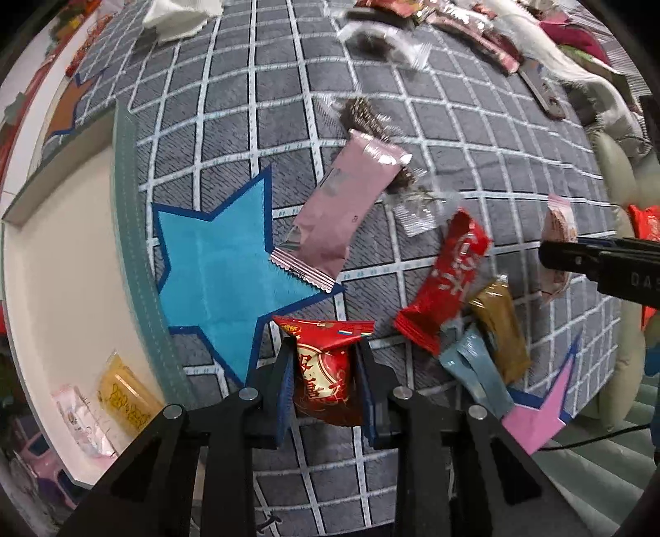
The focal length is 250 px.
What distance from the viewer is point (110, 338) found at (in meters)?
0.130

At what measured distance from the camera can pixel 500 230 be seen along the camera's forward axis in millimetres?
158

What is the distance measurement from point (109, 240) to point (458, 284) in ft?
0.774

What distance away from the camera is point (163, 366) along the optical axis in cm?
13.3

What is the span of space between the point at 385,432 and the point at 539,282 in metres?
0.201

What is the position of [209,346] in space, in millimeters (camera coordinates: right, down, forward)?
(-70, 39, 141)

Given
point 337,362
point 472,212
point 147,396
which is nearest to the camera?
point 337,362

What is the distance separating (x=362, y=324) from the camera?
4.57 inches

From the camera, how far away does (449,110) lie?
15.7cm

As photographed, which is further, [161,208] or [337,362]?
[161,208]

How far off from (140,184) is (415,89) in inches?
8.87

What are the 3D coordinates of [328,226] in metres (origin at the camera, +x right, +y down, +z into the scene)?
(0.002, -0.031, 0.142)

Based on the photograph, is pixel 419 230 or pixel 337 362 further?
pixel 419 230

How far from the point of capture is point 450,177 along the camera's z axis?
0.509 feet

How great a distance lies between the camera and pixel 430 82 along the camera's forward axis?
15.6cm

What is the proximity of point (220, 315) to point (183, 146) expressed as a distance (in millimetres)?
120

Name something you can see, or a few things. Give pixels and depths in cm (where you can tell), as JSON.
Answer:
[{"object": "pink bar", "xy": [342, 210], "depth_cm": 14.0}, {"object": "blue-grey packet", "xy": [474, 371], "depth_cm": 14.5}, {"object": "grey checked cloth", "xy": [247, 136], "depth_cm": 14.4}, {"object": "gold packet", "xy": [499, 330], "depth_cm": 14.6}, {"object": "yellow packet", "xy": [123, 400], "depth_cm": 11.6}, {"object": "white tray", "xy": [62, 247]}]

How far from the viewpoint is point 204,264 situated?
14.1 cm
